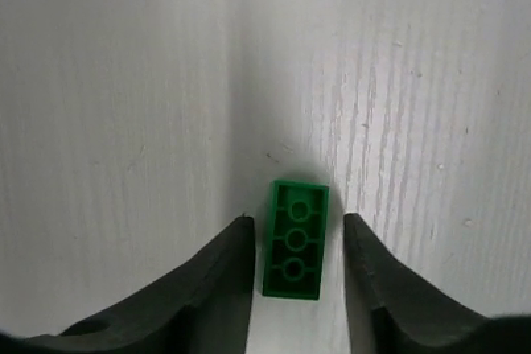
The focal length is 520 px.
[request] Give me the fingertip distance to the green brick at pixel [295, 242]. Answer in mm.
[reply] 5 mm
